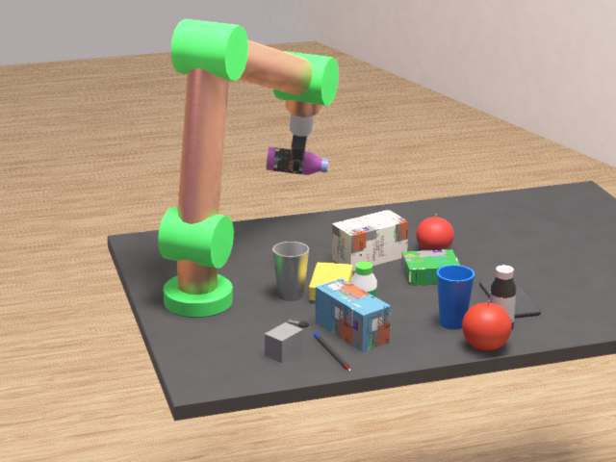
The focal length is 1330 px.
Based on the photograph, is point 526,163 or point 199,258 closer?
point 199,258

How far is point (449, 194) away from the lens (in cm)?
507.7

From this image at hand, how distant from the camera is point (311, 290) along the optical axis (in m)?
2.43

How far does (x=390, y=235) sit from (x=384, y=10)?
4.01 m

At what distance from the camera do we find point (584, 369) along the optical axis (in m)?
3.87

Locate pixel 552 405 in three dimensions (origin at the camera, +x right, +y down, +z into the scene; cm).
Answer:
(67.9, 48.4, 368.2)

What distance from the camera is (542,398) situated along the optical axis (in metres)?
3.71

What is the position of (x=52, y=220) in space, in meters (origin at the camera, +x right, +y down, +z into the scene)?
(-0.930, -0.037, 4.833)

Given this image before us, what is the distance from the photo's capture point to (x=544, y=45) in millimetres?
5542

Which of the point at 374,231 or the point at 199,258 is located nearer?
the point at 199,258

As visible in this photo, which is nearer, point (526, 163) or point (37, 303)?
point (37, 303)

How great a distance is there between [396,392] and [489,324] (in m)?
1.54

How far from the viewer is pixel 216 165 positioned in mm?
2334

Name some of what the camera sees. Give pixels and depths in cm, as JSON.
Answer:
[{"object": "bottle", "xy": [504, 291], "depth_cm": 230.8}, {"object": "pen", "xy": [332, 351], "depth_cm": 225.6}]

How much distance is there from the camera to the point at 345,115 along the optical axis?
591.3 cm

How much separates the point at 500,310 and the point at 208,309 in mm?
521

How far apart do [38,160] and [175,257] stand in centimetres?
316.0

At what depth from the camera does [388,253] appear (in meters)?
2.60
